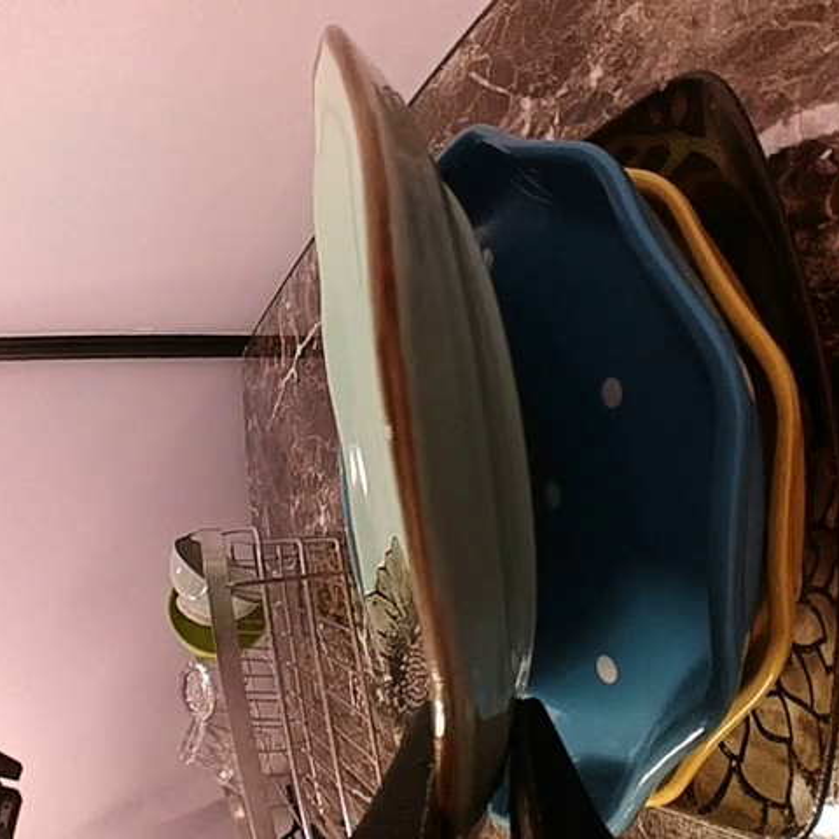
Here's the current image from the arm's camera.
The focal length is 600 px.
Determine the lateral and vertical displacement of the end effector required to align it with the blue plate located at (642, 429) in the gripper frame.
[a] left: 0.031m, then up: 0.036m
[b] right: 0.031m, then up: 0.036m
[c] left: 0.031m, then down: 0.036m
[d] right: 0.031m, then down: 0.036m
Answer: b
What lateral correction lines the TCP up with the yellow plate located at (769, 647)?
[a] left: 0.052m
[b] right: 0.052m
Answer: b
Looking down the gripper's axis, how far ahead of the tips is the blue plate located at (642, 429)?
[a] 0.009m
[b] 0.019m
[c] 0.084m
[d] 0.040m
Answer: d
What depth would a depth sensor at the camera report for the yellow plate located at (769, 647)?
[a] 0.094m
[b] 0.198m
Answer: a
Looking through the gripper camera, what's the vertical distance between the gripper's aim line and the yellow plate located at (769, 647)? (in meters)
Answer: Up: 0.010m
